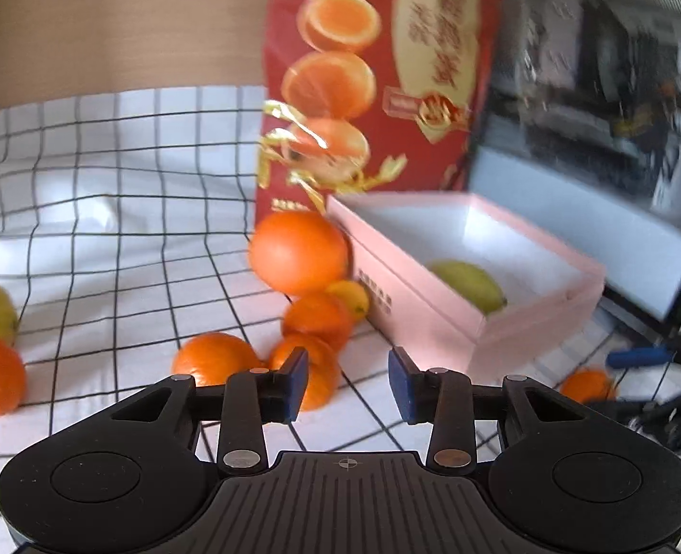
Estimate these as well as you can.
What is the distance between the camera and the pink box at (441, 297)? Round it. It's roughly 20 cm from the lens.
What is the distance between the camera and the spot at pixel (132, 363)? Round it. It's roughly 20 cm from the lens.
What is the distance between the camera and the spot at pixel (505, 283)? Round it. It's roughly 35 cm from the lens.
What is the distance between the camera and the spot at pixel (90, 277)? Round it. It's roughly 27 cm from the lens.
